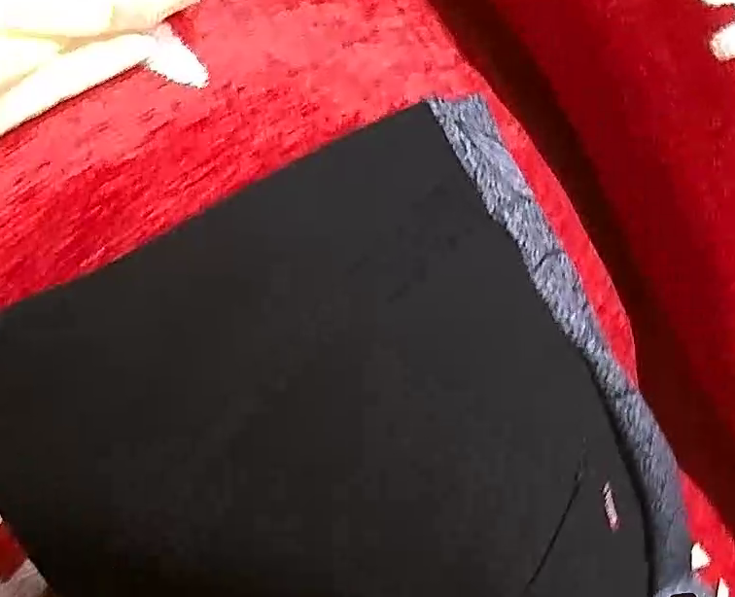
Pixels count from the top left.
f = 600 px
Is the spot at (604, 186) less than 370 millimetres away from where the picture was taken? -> Yes.
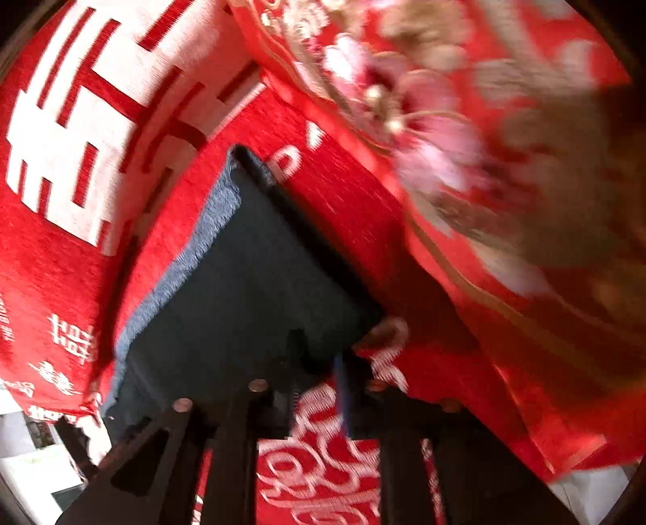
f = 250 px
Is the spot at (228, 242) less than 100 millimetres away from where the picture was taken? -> No.
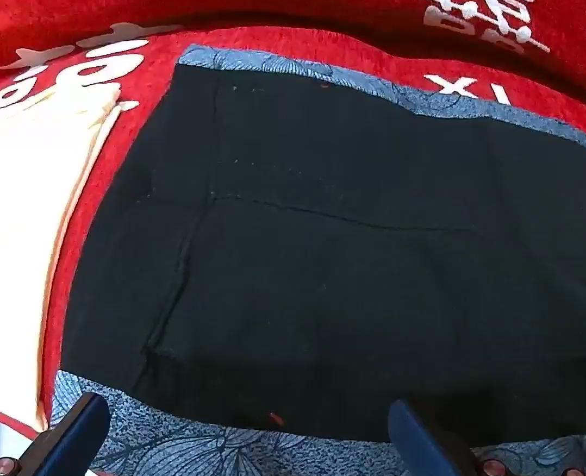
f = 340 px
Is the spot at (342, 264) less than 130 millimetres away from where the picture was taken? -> No.
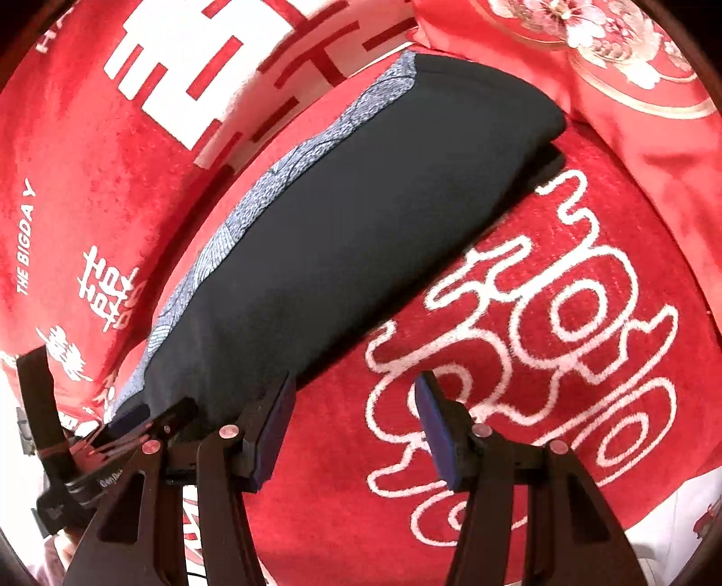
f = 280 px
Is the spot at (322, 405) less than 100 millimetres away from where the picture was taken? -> No.
